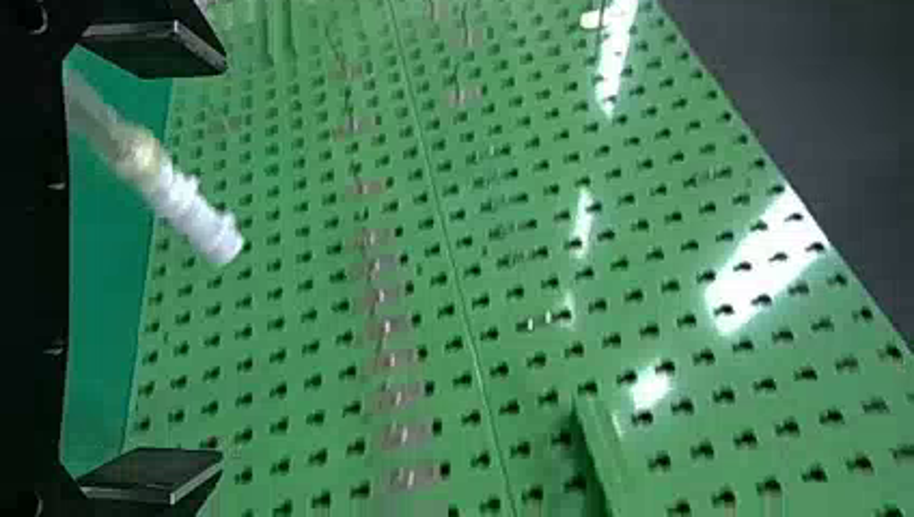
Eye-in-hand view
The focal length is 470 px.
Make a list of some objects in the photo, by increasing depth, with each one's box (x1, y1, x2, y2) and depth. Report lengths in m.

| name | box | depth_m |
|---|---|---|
| white plastic tube | [65, 69, 244, 265] | 0.354 |
| green pegboard panel | [127, 0, 914, 517] | 0.674 |

